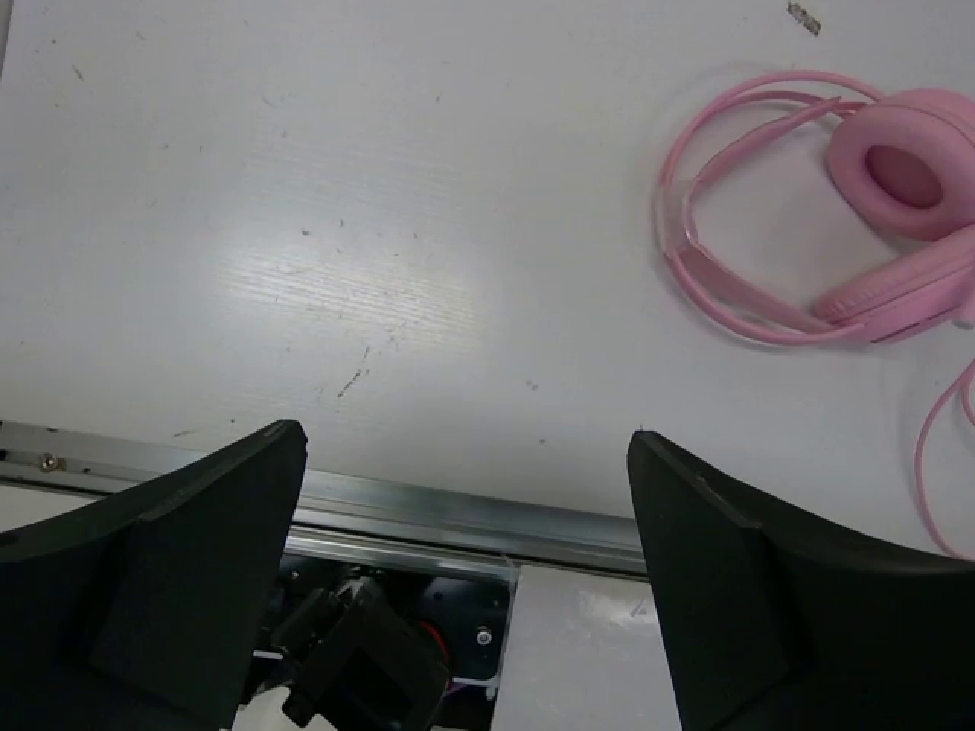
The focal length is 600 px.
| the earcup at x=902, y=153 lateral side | Right. |
